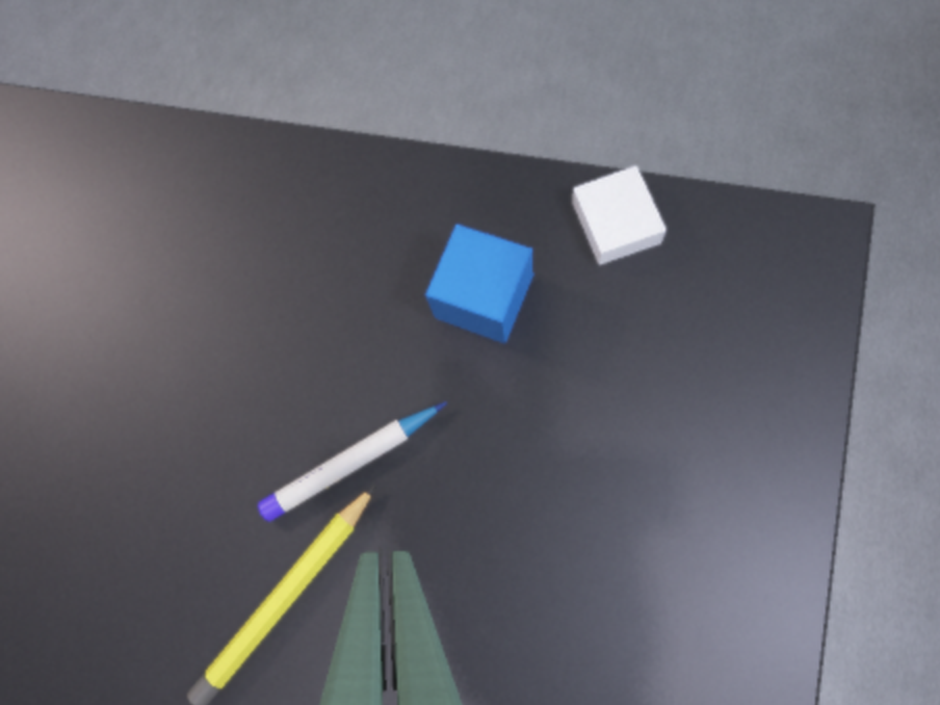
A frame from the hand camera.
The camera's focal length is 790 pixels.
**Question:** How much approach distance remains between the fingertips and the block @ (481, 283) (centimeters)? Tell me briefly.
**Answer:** The along-axis distance from the fingertips to the block @ (481, 283) works out to 21.8 cm.

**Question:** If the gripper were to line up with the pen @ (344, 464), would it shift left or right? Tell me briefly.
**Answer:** Horizontally, the pen @ (344, 464) is offset from the gripper to the left.

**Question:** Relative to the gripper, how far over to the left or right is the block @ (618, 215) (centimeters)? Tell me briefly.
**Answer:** To be in line with the block @ (618, 215), the fingertips should slide 11.7 cm right.

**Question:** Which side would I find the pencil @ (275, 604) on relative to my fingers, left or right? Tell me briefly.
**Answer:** Relative to the end effector, the pencil @ (275, 604) falls on the left.

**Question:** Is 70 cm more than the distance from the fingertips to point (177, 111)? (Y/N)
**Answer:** Y.

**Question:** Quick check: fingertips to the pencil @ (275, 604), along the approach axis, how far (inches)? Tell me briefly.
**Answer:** Along the tool axis, the pencil @ (275, 604) sits beyond the tool tip by 6.3 in.

